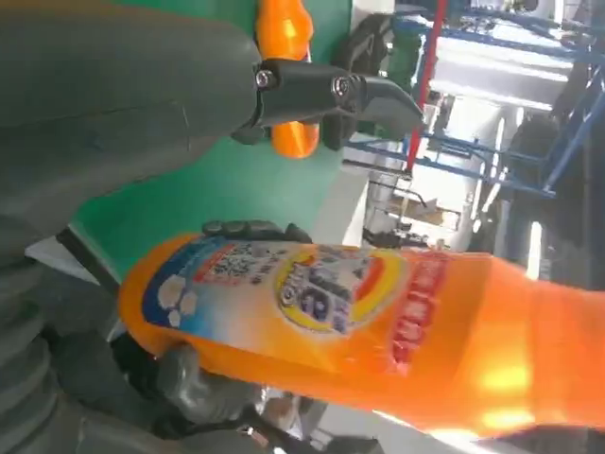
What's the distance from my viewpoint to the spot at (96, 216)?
About 368 millimetres
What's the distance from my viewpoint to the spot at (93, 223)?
About 366 millimetres
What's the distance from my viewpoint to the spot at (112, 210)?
About 387 millimetres
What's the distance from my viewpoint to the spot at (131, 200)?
About 409 millimetres
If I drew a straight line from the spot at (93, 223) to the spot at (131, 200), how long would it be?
About 52 millimetres
